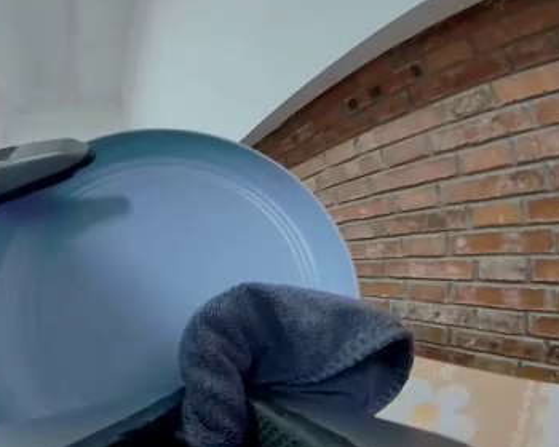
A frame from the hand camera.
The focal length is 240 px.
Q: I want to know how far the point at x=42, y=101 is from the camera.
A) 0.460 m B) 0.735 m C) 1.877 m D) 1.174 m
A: C
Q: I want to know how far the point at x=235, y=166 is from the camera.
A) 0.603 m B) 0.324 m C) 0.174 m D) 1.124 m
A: C
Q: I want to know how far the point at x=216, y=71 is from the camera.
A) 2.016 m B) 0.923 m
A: B
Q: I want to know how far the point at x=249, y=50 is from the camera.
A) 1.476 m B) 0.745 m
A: B
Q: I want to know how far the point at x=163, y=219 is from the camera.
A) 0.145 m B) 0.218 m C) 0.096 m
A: A
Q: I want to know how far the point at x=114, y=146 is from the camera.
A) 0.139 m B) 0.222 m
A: A
